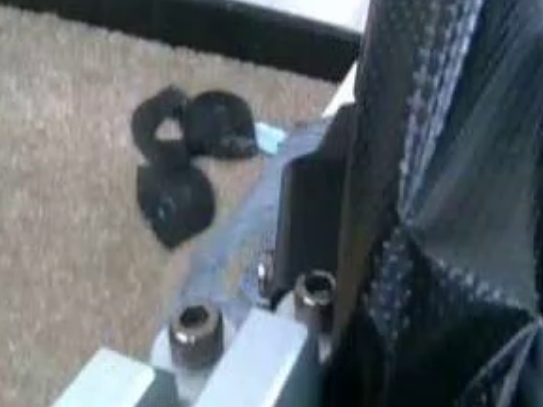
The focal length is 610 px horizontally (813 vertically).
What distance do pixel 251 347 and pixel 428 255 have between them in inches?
1.00

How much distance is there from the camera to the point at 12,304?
1.471ft

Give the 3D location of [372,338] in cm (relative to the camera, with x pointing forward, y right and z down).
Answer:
(8.2, 1.4, 1.4)

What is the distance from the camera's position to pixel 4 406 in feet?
1.382

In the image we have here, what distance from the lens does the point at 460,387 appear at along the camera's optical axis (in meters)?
0.082

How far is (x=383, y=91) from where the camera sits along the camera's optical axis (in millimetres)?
83

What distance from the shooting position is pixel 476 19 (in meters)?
0.079

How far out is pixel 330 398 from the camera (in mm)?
92

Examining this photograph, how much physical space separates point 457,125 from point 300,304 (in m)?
0.035

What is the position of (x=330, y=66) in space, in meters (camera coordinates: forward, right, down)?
(0.603, 0.060, -0.103)

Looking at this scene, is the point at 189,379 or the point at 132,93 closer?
the point at 189,379

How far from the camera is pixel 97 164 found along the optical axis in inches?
20.11

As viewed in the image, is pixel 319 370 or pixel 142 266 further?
pixel 142 266

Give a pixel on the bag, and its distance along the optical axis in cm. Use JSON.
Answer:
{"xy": [474, 123], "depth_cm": 8.0}

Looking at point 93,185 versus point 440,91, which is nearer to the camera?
point 440,91

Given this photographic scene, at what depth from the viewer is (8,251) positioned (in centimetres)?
46.2

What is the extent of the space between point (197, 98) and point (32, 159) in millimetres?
145
